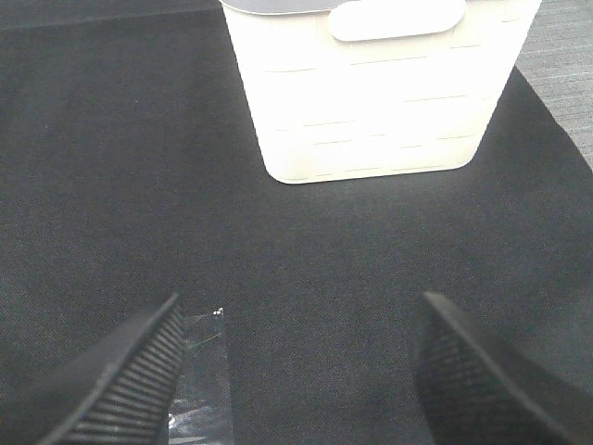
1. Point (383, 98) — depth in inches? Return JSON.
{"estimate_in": 14.8}
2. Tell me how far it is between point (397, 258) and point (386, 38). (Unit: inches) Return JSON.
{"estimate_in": 7.2}
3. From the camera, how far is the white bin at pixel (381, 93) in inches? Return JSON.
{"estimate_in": 14.6}
